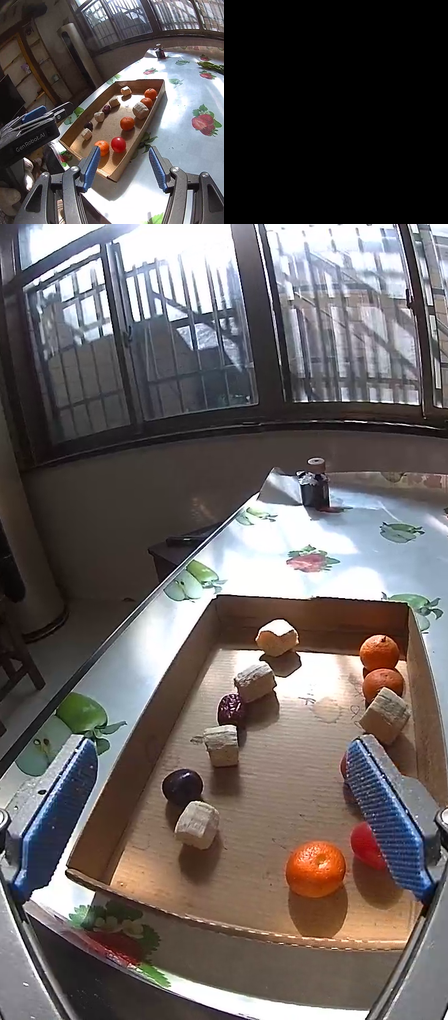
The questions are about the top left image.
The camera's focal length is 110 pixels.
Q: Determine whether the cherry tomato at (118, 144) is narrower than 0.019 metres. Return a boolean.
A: False
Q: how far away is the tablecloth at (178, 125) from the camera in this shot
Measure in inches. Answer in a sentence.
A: Seen from the camera, the tablecloth at (178, 125) lies at a depth of 8.2 inches.
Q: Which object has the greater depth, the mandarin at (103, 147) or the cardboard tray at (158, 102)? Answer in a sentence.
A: Between the mandarin at (103, 147) and the cardboard tray at (158, 102), the greater distance from the camera belongs to the cardboard tray.
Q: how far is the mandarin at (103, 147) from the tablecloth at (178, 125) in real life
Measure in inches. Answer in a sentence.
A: The straight-line distance between the tablecloth at (178, 125) and the mandarin at (103, 147) is 6.4 inches.
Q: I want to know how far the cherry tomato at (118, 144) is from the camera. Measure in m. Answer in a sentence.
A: The range from the camera to the cherry tomato at (118, 144) is 0.198 metres.
